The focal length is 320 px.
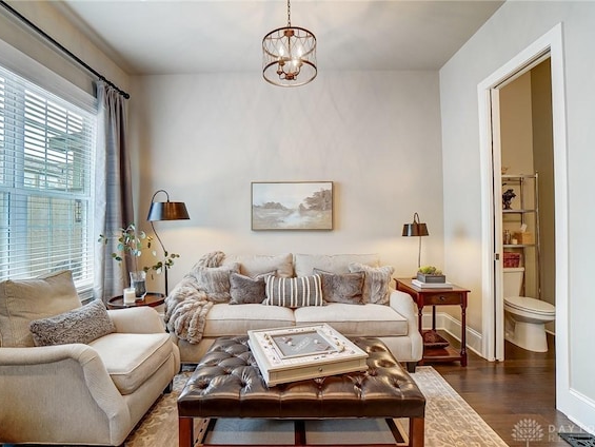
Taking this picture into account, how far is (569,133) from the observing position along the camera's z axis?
204 cm

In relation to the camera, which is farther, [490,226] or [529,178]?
[529,178]

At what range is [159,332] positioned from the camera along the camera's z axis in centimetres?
233

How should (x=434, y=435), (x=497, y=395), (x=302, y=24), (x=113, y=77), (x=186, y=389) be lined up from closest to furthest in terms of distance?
(x=186, y=389) → (x=434, y=435) → (x=497, y=395) → (x=302, y=24) → (x=113, y=77)

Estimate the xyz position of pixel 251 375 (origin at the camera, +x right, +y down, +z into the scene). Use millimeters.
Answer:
(-235, 768, 1611)

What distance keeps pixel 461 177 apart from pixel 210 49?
9.35 ft

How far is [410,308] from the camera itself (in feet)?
8.96

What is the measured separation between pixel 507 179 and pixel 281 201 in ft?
8.42

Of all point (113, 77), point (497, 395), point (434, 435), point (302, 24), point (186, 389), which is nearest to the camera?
point (186, 389)

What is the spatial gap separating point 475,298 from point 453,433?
1552 mm

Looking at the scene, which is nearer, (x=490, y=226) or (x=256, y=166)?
(x=490, y=226)

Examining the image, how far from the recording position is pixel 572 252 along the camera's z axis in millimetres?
2034

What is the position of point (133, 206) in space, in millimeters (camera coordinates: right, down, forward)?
(-1847, -196, 3562)

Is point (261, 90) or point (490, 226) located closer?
point (490, 226)

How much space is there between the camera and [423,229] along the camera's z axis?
3.20 meters

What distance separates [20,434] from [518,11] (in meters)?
4.19

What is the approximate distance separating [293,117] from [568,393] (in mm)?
3311

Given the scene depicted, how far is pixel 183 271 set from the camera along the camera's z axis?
369 centimetres

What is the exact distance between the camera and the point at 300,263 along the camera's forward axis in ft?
10.9

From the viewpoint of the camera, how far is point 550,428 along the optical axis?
193 centimetres

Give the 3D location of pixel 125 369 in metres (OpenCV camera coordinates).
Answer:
(-0.94, 0.80, 1.74)

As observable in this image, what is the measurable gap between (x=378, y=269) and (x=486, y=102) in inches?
70.8

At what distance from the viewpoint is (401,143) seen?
3.71 metres
